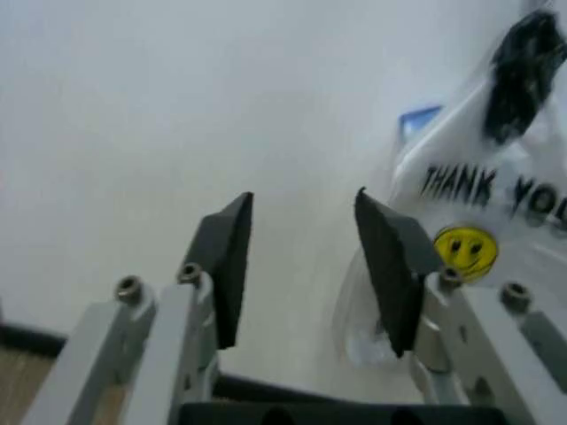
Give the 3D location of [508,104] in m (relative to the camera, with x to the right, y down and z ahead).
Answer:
(0.301, -0.110, 0.382)

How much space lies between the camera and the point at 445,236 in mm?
437

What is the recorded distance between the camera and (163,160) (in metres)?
0.439

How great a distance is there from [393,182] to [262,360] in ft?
1.188

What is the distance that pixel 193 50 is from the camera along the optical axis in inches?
15.33

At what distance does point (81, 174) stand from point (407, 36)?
1.648 ft

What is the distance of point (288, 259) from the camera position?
19.33 inches

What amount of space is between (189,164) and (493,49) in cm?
44.1

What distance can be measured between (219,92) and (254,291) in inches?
10.17

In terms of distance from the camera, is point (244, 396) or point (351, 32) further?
point (244, 396)

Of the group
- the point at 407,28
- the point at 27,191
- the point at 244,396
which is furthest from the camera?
the point at 244,396

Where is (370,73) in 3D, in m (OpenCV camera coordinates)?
(0.122, -0.144, 0.396)

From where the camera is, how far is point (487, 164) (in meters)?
0.414

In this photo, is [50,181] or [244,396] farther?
[244,396]

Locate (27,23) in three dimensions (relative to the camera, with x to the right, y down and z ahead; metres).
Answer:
(-0.342, -0.191, 0.383)

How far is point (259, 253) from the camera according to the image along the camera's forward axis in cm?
48.7

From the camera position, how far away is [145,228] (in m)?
0.476

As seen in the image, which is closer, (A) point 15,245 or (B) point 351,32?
(B) point 351,32

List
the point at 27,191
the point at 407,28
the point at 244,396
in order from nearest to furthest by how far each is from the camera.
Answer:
1. the point at 407,28
2. the point at 27,191
3. the point at 244,396

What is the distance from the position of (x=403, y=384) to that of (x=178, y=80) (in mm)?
589

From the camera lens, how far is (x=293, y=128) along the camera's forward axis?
0.421 metres

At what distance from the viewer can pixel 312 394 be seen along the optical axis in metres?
0.592

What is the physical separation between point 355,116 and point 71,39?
15.77 inches
